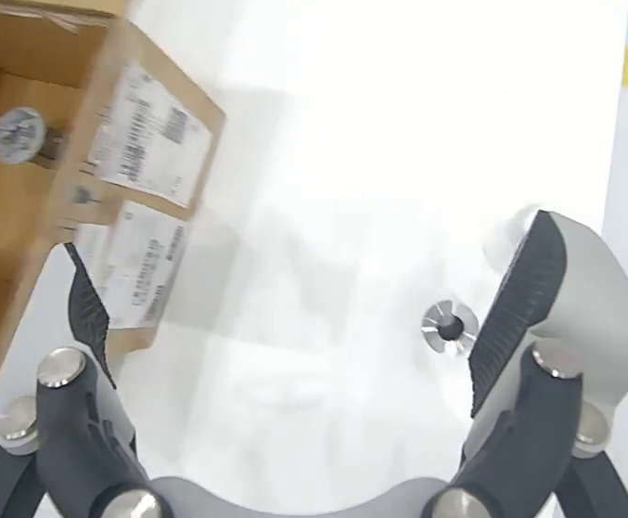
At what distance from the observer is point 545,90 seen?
352 mm

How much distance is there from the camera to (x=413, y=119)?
1.246 ft

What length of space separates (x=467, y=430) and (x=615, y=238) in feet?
2.267

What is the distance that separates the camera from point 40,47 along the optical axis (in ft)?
1.205

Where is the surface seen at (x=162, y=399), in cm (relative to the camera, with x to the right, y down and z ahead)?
(-13.6, 12.9, 42.6)

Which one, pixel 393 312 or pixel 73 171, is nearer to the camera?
pixel 73 171

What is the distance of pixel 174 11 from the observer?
0.450 meters

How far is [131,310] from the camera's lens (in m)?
0.380

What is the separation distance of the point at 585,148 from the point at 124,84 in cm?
35.4

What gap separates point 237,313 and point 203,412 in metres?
0.089

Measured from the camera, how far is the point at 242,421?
405mm

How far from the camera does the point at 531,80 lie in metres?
0.356

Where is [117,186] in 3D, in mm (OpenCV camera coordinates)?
(-144, -49, 327)

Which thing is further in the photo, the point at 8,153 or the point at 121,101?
the point at 8,153

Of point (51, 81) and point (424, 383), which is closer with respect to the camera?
point (424, 383)

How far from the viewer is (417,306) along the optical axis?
1.218 ft

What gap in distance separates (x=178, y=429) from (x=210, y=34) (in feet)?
1.236
